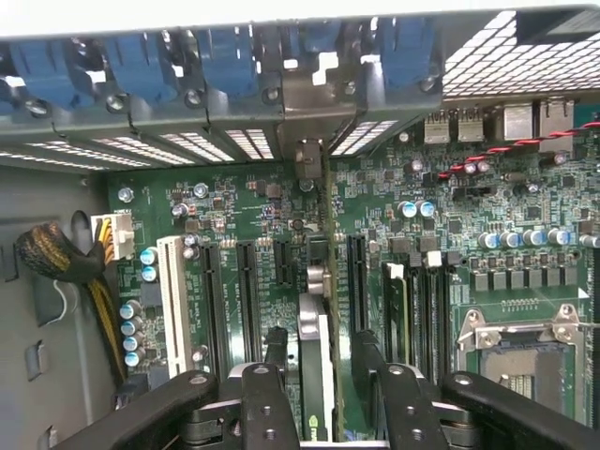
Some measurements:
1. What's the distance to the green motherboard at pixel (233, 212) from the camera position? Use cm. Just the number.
20.7
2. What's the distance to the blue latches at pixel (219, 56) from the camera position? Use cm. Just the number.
8.3
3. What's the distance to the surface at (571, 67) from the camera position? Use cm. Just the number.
13.6
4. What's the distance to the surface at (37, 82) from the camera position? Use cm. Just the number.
8.3
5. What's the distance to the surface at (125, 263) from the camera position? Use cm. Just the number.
20.8
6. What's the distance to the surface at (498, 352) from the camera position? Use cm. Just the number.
21.4
